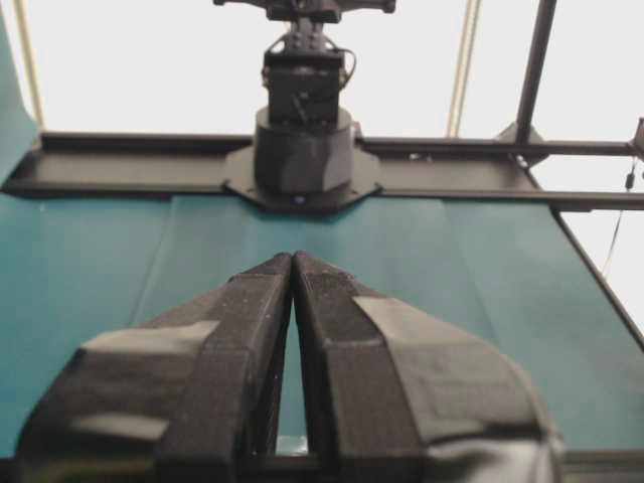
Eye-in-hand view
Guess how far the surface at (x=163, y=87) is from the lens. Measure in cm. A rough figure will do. Estimated at 133 centimetres.
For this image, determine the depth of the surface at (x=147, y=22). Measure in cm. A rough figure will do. Depth: 125 centimetres.
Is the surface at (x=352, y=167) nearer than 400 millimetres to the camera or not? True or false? false
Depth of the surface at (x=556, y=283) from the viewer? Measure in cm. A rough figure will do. About 66 centimetres from the camera.
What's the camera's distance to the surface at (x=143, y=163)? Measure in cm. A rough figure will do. The surface at (x=143, y=163) sits about 90 centimetres away.
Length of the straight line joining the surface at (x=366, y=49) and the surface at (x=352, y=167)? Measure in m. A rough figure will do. It's about 0.51 metres.
